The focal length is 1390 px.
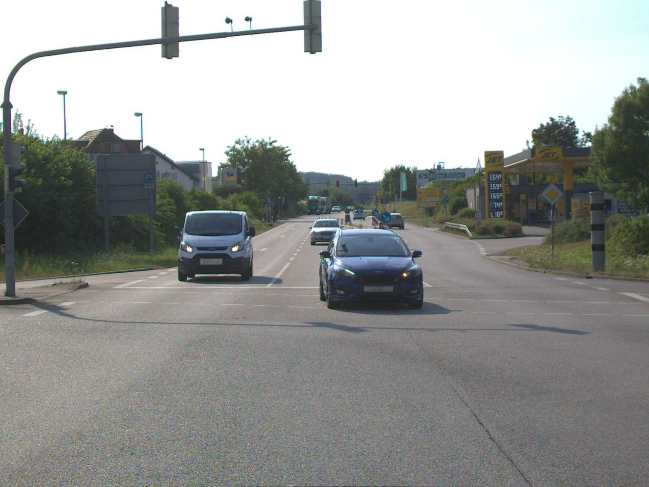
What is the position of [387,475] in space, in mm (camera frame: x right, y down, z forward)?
(402, 1450, 8772)

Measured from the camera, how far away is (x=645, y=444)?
392 inches

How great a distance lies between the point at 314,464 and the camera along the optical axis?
9239 mm

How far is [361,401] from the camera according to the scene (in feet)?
40.6

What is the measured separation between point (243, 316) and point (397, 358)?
7.26m

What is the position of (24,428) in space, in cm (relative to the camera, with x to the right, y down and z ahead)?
(-230, 141, 1067)

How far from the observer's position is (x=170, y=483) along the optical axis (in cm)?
837

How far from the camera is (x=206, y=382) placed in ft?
45.6

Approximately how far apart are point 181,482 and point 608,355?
30.9 feet

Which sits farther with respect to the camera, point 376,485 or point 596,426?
point 596,426

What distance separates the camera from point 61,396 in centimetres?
1269

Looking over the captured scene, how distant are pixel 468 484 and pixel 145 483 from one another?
1953mm

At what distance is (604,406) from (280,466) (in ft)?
13.6

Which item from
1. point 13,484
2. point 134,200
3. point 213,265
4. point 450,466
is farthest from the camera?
point 134,200

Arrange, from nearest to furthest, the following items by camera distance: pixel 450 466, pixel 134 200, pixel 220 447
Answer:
pixel 450 466 < pixel 220 447 < pixel 134 200

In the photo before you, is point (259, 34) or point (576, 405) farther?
point (259, 34)

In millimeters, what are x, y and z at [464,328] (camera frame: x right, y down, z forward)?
(2137, 1283, 21195)

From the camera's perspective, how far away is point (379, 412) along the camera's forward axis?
456 inches

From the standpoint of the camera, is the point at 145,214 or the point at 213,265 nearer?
the point at 213,265

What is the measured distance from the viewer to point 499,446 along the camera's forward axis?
9.82 m

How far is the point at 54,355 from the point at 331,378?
160 inches

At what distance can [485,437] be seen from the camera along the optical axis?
10309 millimetres

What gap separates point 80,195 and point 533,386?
146 ft
